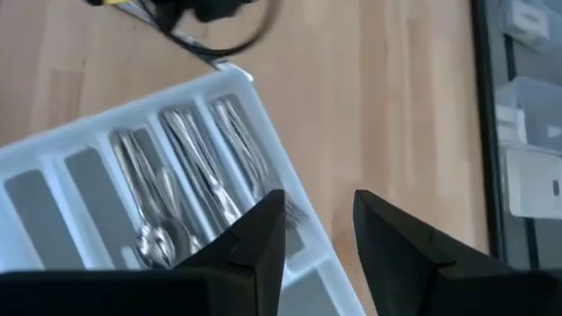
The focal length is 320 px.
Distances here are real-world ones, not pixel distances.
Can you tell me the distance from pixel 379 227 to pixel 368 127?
0.43 meters

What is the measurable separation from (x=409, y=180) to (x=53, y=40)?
1.709 ft

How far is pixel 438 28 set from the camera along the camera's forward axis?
0.57 meters

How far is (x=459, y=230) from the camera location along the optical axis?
0.52 meters

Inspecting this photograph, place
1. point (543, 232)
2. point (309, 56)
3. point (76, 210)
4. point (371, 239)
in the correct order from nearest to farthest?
point (371, 239) < point (76, 210) < point (309, 56) < point (543, 232)

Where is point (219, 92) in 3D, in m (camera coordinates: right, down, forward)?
(-0.079, -0.085, 0.413)

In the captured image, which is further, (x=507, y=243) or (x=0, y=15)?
(x=507, y=243)

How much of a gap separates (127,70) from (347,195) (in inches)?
13.37

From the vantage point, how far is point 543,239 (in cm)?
173.8

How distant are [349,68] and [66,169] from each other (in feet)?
1.33

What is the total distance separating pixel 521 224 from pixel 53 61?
82.90 inches

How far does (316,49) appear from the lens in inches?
19.18

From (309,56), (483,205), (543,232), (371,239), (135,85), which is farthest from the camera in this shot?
(543,232)

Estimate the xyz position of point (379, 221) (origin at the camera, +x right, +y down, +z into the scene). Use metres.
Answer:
(0.025, 0.016, 0.082)

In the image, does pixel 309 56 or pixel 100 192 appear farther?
pixel 309 56

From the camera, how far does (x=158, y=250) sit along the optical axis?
1.201 feet

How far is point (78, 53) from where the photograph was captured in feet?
1.28

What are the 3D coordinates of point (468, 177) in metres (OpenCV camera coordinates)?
(0.322, 0.034, 0.538)

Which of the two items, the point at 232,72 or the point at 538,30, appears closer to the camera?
the point at 232,72

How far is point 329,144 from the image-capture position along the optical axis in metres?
0.47

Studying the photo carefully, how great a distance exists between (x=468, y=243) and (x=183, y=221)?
451mm

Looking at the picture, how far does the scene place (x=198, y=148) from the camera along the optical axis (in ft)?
1.31

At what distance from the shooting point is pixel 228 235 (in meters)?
0.07
